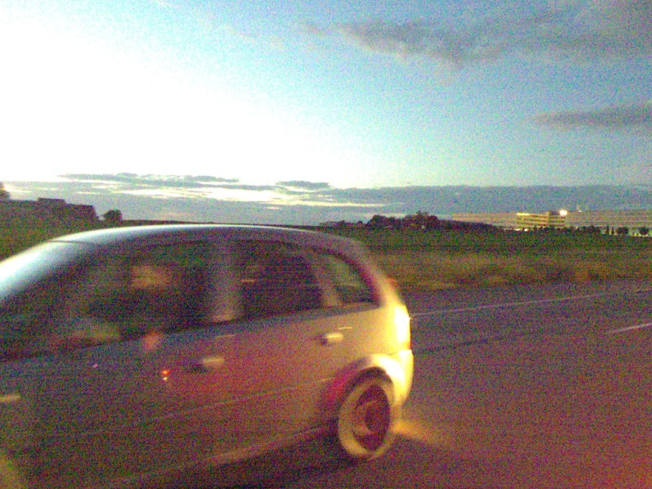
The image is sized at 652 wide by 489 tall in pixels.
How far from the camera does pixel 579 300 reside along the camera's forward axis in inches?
618

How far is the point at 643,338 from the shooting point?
933 centimetres

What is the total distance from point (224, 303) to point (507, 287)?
18039 millimetres

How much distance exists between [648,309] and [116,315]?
13856mm

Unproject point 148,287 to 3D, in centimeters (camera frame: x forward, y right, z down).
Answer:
(311, -96, 22)

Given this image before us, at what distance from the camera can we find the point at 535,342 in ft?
29.1

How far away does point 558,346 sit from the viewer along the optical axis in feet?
28.1

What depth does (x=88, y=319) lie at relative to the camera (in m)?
3.13

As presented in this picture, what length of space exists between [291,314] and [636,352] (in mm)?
5890

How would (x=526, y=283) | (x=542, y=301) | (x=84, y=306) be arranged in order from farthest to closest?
1. (x=526, y=283)
2. (x=542, y=301)
3. (x=84, y=306)

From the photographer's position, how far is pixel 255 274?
4072mm

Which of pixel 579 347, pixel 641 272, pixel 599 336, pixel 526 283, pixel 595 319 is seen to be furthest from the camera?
pixel 641 272

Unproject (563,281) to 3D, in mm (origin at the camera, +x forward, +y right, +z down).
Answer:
(23468, 9840, 1494)

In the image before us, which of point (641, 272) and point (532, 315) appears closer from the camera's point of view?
point (532, 315)

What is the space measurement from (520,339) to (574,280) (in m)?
17.1

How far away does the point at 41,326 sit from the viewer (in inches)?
122

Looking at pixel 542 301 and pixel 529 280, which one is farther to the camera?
pixel 529 280

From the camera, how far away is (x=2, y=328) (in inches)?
131

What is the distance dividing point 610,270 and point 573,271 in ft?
15.0

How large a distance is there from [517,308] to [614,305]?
9.74 ft

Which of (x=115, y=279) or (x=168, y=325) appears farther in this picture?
(x=168, y=325)

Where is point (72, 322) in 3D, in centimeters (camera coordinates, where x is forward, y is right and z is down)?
(316, -139, 41)

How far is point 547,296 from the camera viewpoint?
55.6ft
